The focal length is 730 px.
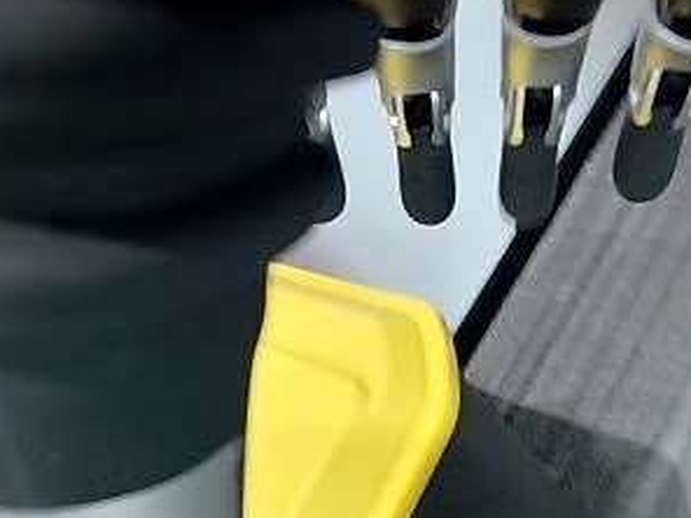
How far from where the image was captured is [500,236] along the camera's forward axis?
921mm

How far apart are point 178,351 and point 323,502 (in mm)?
307

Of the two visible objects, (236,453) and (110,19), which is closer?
(110,19)

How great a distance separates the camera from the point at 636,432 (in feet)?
2.310

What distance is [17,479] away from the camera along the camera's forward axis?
6.4 centimetres

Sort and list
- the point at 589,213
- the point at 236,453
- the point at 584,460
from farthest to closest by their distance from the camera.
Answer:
the point at 589,213 > the point at 584,460 > the point at 236,453

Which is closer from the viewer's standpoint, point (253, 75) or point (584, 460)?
point (253, 75)

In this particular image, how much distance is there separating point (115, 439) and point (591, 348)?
788 millimetres

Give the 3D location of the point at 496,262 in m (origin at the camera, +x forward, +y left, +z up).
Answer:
(0.921, -0.193, -0.004)

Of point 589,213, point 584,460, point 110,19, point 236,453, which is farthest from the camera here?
point 589,213

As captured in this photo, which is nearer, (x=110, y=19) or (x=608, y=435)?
(x=110, y=19)

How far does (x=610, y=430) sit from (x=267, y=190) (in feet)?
2.413

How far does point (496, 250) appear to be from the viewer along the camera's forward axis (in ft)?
3.009

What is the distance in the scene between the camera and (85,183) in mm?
54

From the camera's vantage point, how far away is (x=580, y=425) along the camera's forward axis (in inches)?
29.20

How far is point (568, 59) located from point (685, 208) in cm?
77.6

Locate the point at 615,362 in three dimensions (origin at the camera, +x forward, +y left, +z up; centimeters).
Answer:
(76.4, -29.1, -11.0)

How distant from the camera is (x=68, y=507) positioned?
0.064 metres

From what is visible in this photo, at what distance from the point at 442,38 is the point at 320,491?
0.898 feet

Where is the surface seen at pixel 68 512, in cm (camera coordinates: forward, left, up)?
(6.4, 2.4, -2.2)

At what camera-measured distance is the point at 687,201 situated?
83.5 centimetres

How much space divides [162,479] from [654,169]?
12.8 centimetres

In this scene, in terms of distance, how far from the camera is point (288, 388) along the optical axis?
40.9cm
